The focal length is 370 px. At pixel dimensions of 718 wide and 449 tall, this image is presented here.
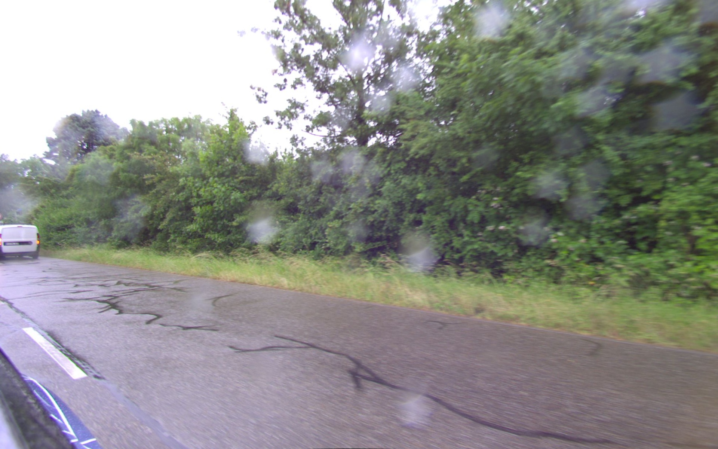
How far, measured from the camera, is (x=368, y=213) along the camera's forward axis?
10528 millimetres

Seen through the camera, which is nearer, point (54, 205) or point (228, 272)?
point (228, 272)

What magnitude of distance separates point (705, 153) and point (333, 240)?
830 cm

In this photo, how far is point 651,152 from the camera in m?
6.39

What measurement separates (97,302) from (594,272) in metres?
9.82

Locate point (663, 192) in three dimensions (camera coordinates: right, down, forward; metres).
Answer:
(5.39, -0.51, 6.48)

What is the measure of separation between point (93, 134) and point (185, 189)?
26247mm

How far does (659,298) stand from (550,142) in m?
3.68

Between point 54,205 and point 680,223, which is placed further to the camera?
point 54,205

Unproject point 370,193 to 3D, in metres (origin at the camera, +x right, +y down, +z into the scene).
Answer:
(0.48, -0.83, 10.60)

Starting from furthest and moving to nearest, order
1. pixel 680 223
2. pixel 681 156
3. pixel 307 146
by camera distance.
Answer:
pixel 307 146 > pixel 681 156 > pixel 680 223

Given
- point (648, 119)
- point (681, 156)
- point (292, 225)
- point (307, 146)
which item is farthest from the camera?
point (307, 146)

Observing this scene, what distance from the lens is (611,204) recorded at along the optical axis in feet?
23.2

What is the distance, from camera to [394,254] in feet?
33.9

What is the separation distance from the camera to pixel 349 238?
1090 cm

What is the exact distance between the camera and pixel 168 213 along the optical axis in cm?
1727

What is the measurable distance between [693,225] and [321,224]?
8.98 metres

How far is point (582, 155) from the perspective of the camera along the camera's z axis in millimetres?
8055

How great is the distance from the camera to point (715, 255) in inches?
248

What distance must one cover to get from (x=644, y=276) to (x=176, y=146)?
61.9ft

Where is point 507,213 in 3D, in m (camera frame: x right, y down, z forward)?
(3.40, -0.21, 8.24)

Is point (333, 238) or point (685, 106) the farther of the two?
point (333, 238)

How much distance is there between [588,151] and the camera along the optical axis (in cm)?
703
